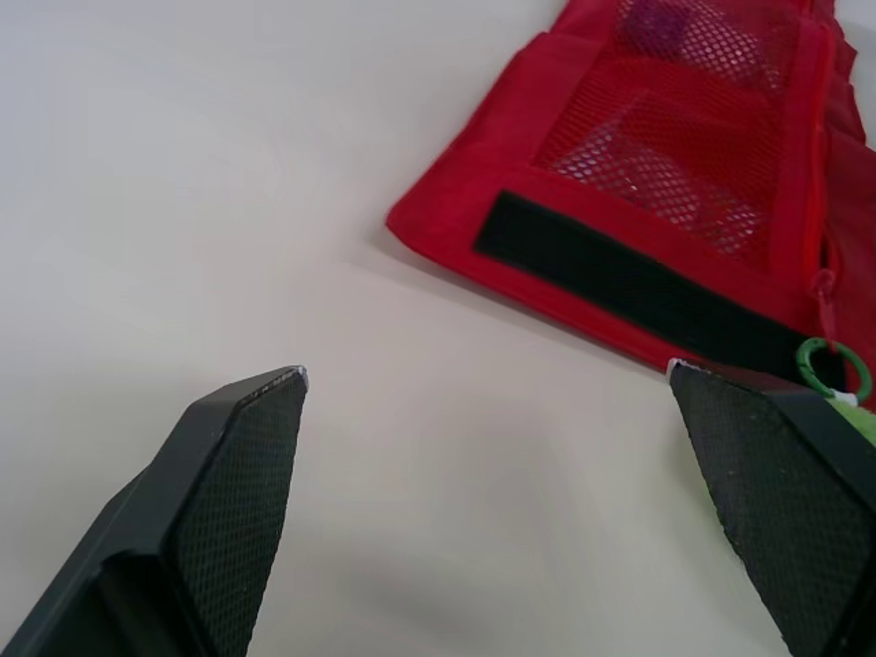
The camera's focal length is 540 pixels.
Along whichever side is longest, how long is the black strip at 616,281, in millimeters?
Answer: Looks like 104 millimeters.
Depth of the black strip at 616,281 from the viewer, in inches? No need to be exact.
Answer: It's roughly 7 inches from the lens.
